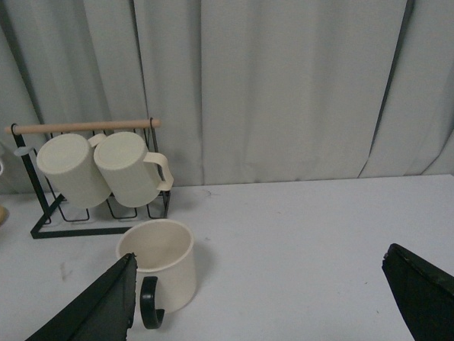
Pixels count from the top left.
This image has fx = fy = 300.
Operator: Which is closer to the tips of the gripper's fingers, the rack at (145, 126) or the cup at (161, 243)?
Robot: the cup
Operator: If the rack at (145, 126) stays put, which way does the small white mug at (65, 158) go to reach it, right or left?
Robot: right
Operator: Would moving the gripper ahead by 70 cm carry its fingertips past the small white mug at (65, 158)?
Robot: yes
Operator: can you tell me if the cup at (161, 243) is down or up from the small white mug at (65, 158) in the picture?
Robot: down
